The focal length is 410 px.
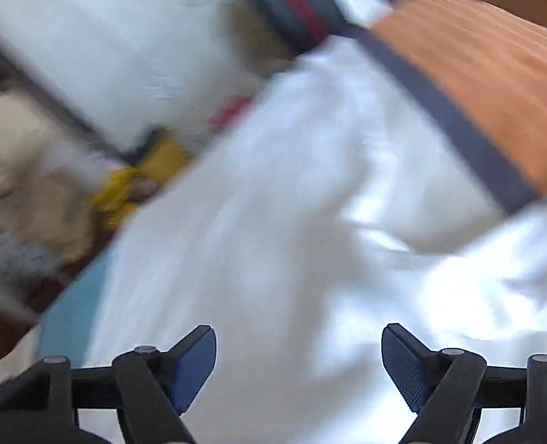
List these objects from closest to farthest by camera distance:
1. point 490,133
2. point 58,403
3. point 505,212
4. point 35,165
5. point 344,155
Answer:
point 58,403 < point 505,212 < point 490,133 < point 344,155 < point 35,165

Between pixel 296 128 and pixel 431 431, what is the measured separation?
0.48 m

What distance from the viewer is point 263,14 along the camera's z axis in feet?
3.73

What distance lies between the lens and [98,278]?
2.310 ft

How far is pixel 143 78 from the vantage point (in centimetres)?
182.5

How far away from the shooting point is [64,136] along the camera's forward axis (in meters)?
1.93

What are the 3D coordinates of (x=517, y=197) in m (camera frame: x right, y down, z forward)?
(0.172, -0.019, 0.258)

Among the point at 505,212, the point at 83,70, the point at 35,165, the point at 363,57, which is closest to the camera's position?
the point at 505,212

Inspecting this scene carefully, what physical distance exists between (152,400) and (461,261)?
0.786 feet

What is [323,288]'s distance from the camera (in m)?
0.33

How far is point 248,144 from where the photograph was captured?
58.0 cm

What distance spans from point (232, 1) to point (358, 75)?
61.87 inches

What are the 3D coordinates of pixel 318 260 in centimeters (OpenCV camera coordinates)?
(3.8, 3.2, 34.9)

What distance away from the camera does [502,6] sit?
1.22 m

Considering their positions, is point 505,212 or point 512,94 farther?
point 512,94

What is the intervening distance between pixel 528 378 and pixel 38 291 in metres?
2.30

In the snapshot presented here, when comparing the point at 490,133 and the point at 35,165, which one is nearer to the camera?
the point at 490,133

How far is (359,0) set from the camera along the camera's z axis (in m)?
1.22

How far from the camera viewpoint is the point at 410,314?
261 millimetres

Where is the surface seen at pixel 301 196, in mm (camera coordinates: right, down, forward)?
(28, -25, 419)

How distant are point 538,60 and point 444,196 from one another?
184 millimetres

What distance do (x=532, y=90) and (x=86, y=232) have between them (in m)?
1.86

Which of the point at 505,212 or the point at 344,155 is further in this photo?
the point at 344,155
